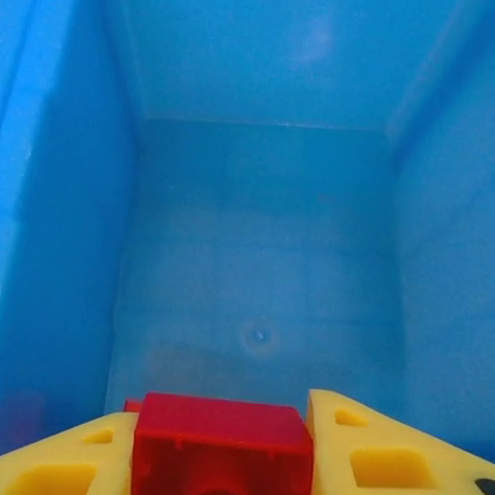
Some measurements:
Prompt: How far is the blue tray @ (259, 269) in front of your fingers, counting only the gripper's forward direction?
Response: 126 mm

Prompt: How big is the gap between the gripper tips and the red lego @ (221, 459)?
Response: 21 mm

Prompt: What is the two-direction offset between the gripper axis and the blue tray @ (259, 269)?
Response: 22 mm to the right / 33 mm down

